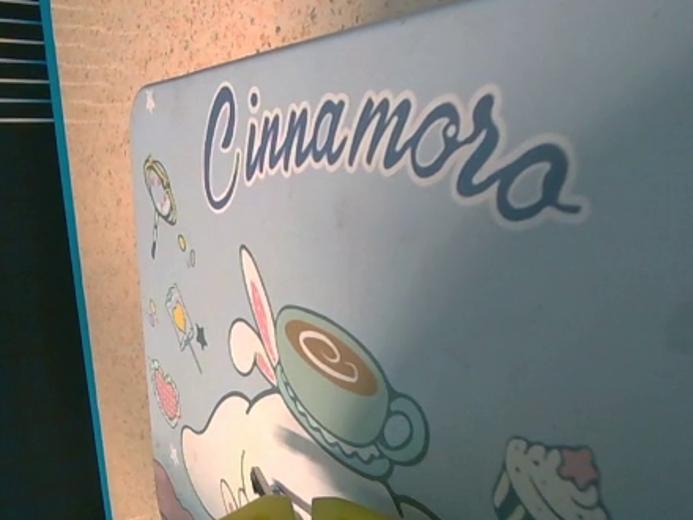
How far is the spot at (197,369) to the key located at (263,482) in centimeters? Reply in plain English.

Roughly 3 cm.

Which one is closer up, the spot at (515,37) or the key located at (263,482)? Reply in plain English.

The nearer one is the spot at (515,37).

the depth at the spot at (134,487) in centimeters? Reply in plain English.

47 cm or so.

